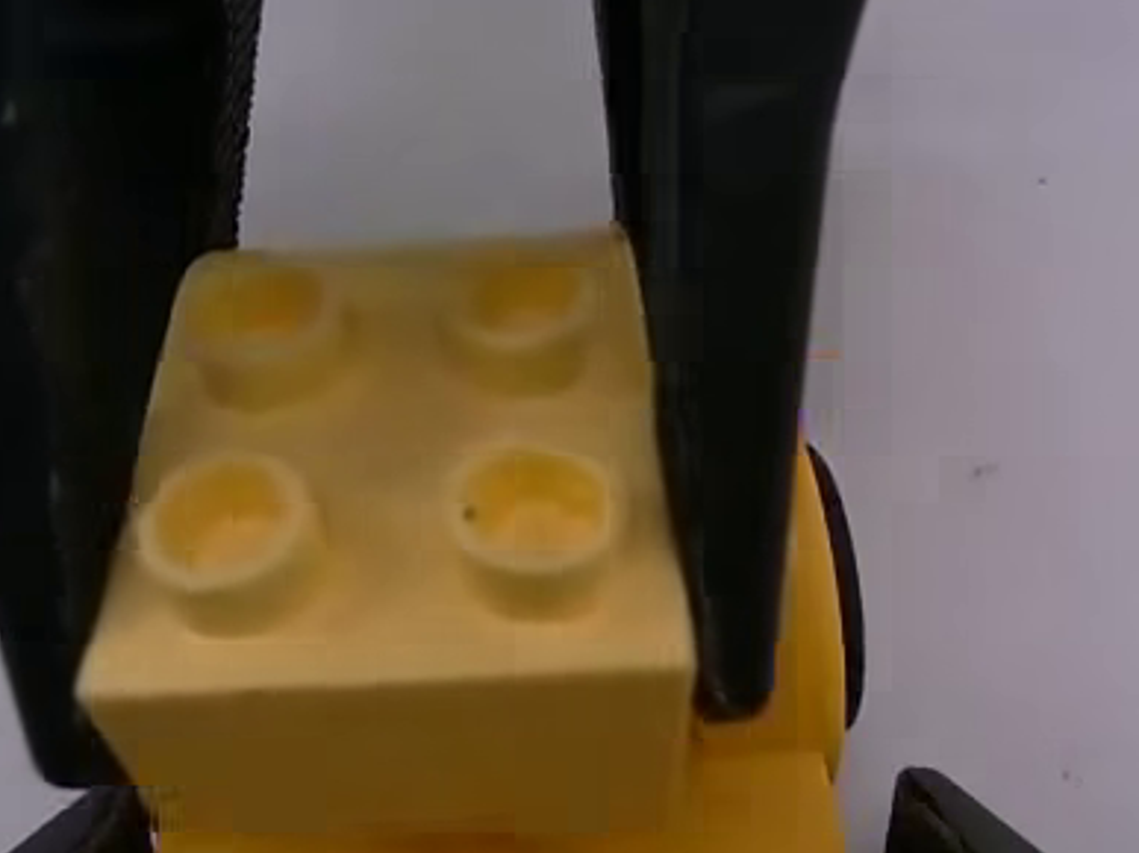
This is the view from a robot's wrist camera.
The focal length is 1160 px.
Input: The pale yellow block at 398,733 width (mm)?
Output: 32 mm.
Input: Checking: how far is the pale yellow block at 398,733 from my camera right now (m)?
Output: 0.067 m.
